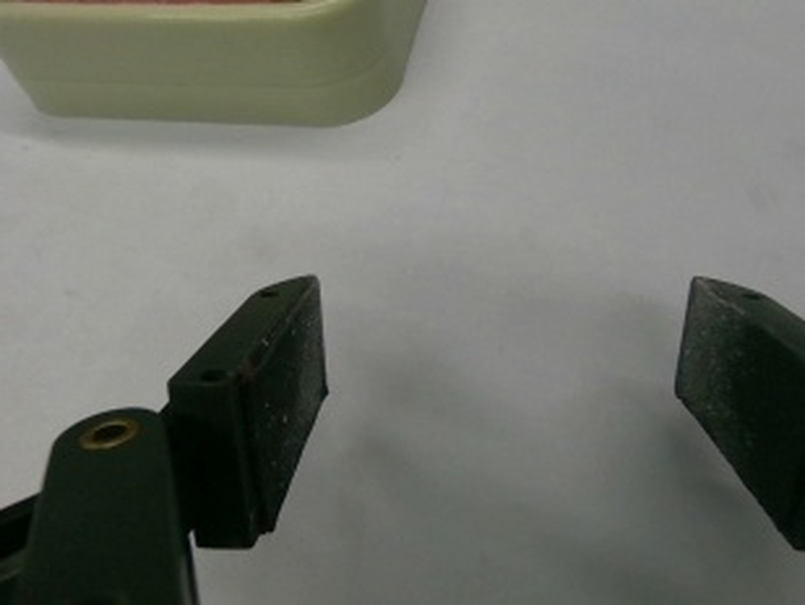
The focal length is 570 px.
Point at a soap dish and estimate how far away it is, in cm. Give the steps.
Pixel: (204, 66)
Opposite edges: (1, 54), (407, 54)
Size in pixels = 407 − 1 = 406 px
Physical size ≈ 11.5 cm
Distance from the camera = focal length × physical size ÷ size in pixels = 570 × 11.5 ÷ 406 = 16.1 cm
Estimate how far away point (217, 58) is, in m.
0.15
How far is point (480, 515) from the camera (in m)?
0.10
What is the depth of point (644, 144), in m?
0.15
